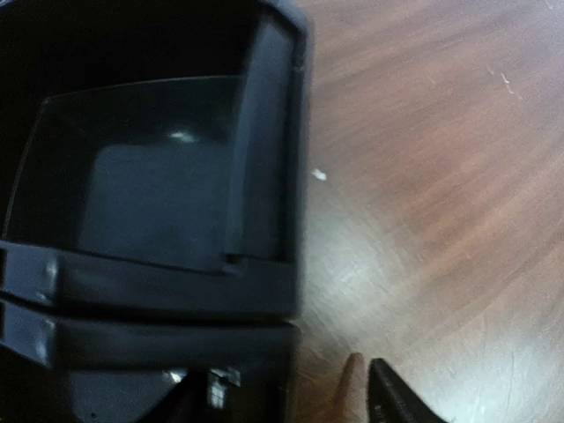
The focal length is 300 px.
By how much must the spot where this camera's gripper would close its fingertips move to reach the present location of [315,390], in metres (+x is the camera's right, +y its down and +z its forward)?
(0.009, 0.013, 0.009)

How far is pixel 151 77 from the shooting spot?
0.134m

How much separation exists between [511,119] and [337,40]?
0.366 feet

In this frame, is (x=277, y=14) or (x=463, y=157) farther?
(x=463, y=157)

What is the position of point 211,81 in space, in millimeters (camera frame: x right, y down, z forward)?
(-39, -70, 136)

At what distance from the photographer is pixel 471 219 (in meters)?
0.118

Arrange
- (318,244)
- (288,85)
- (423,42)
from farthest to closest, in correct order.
1. (423,42)
2. (318,244)
3. (288,85)

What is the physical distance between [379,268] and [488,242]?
0.186 feet

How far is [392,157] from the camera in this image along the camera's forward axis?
0.126m

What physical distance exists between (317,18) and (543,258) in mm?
184

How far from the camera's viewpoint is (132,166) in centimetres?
12.6

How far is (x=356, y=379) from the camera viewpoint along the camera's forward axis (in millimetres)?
103

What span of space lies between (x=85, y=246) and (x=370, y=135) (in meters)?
0.143

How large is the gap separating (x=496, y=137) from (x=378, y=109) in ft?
0.228

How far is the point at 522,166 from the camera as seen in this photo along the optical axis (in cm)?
12.5

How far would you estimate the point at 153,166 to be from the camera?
0.126 m

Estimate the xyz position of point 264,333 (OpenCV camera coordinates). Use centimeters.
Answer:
(-0.6, 2.8, 7.0)

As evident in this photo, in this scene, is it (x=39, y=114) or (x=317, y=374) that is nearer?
(x=317, y=374)

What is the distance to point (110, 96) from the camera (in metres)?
0.136

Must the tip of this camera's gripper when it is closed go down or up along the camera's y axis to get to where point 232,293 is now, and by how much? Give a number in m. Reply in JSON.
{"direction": "up", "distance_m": 0.036}

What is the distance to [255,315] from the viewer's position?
70mm

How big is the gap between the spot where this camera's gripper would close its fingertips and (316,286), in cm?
3.5

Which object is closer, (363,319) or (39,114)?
(363,319)

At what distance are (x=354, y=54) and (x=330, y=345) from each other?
14.4 cm

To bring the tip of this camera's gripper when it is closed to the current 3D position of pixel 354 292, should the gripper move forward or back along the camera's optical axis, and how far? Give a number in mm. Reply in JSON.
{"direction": "forward", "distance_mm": 19}

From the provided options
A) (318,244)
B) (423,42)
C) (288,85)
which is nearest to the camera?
(288,85)

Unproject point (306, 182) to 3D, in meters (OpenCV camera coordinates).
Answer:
(0.007, -0.016, 0.123)
